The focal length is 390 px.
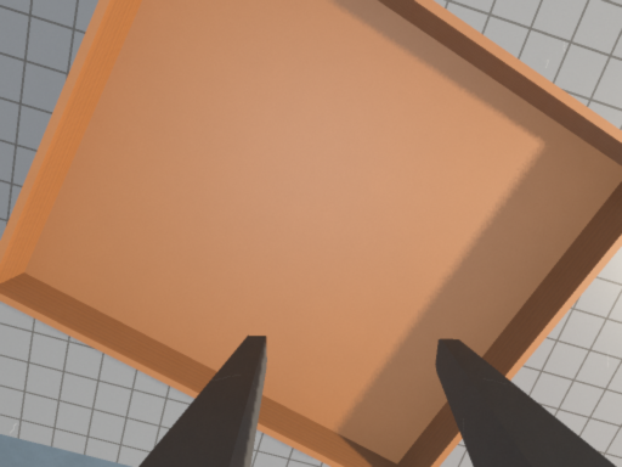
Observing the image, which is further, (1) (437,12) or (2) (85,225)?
(2) (85,225)

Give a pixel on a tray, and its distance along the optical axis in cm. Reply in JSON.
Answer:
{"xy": [312, 208], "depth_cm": 23.6}

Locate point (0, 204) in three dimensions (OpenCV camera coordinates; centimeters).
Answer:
(-19.3, -1.8, 24.0)

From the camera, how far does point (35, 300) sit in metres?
0.232

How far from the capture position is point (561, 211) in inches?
9.27

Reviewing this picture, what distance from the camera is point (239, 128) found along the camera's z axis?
0.225m

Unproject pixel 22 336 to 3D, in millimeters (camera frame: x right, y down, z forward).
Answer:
(-195, 70, 262)

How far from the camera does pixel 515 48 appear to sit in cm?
21.6

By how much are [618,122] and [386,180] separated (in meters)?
0.138

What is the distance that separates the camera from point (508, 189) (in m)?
0.232

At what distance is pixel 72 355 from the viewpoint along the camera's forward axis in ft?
0.872

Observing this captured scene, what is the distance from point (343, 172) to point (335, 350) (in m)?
0.119

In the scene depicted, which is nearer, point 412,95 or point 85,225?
point 412,95

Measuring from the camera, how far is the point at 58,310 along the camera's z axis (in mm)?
235

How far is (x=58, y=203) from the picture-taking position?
237mm

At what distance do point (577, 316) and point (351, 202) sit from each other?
0.556ft

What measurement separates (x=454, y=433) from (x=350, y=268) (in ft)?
0.407

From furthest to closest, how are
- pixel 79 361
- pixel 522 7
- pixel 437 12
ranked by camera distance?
pixel 79 361
pixel 522 7
pixel 437 12
